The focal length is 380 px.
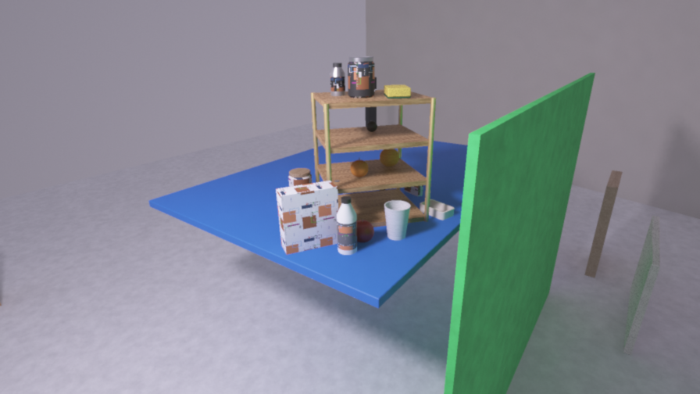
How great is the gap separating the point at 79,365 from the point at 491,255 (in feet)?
6.72

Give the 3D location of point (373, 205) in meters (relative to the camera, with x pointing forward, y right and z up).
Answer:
(1.434, 0.088, -0.034)

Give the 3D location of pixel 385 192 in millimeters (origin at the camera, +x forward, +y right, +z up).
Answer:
(1560, 147, 18)

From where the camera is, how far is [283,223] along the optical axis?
1.10 meters

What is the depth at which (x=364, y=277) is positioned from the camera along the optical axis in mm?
1024

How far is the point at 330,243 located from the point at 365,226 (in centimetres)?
12.5

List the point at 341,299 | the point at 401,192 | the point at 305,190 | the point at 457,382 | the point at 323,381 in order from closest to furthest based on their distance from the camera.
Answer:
the point at 457,382, the point at 305,190, the point at 401,192, the point at 323,381, the point at 341,299

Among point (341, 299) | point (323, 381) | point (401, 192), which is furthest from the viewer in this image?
point (341, 299)

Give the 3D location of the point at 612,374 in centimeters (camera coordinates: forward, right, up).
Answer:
(174.2, 121.1, -81.8)

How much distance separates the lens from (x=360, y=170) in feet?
4.25

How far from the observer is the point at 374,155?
2160 mm

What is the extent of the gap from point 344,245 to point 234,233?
0.41m

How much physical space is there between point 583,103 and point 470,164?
138.1cm

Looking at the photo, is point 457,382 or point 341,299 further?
point 341,299

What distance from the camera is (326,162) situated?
46.28 inches

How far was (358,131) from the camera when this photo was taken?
138.6 centimetres

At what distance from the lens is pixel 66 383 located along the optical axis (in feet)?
5.77

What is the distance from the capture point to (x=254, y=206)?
58.86 inches

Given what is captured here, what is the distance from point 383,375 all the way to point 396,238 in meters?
0.89

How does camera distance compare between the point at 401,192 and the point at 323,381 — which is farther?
the point at 323,381

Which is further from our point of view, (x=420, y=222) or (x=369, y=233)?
(x=420, y=222)

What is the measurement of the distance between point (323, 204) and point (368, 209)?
0.31 metres

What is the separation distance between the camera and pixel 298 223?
1.12m
